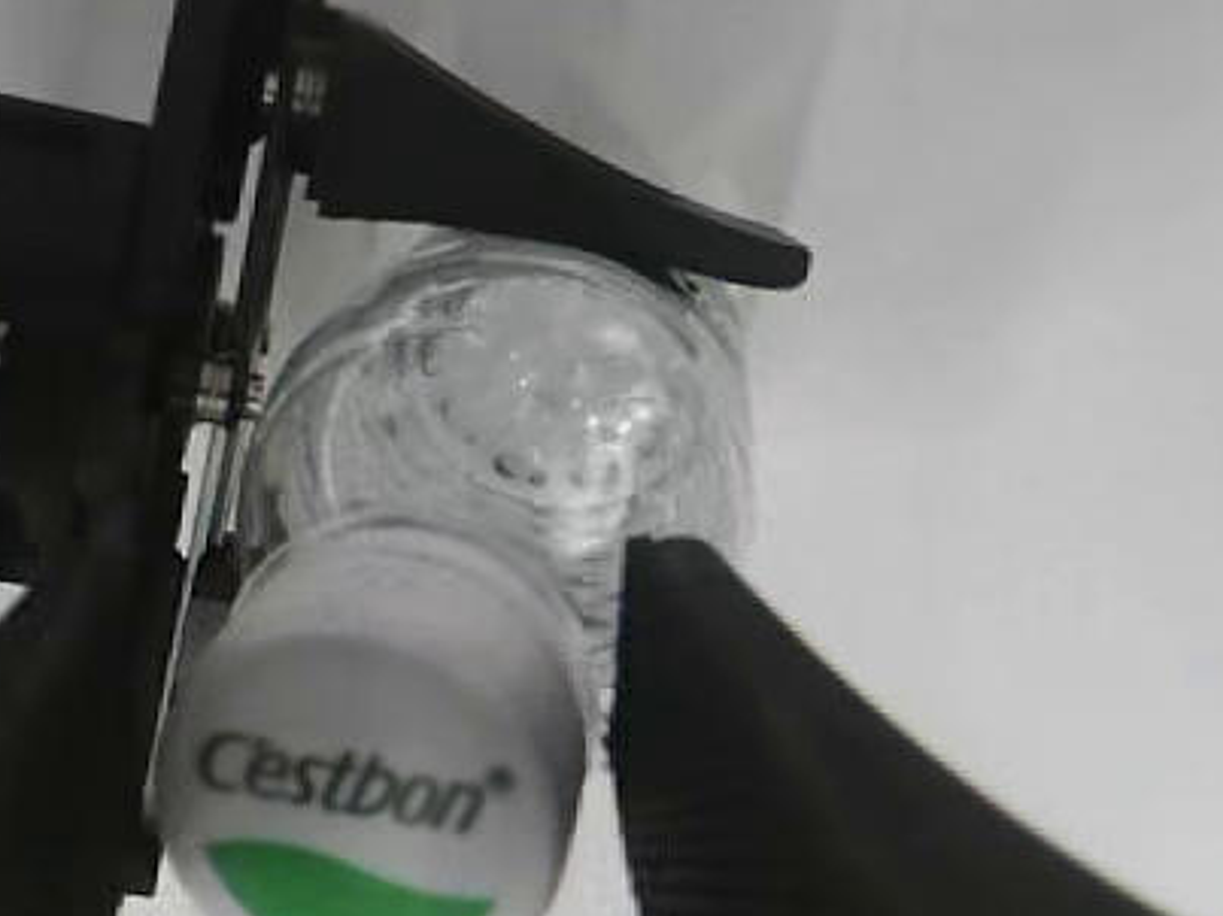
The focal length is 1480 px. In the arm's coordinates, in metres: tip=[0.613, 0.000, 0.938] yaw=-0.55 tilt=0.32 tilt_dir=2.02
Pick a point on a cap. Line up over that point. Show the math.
Cap: pixel (368, 808)
Where the gripper would land: (381, 654)
Error right in the image ≈ 0.003 m
Error up in the image ≈ -0.004 m
Image right, in the arm's axes = (cos(yaw), sin(yaw)) = (cos(-0.55), sin(-0.55)) = (0.853, -0.523)
Image up, in the arm's axes = (-sin(yaw), cos(yaw)) = (0.523, 0.853)
Move = error right × image right + error up × image up = 0.003 × (0.853, -0.523) + (-0.004) × (0.523, 0.853) = (0.000, -0.005) m
New position = tip + move = (0.613, 0.000) + (0.000, -0.005) = (0.613, -0.005) m
Length of the move = √(0.000² + (-0.005)²) = 0.005 m
Already lined up (within 0.02 m)? 0.005 < 0.02, so yes
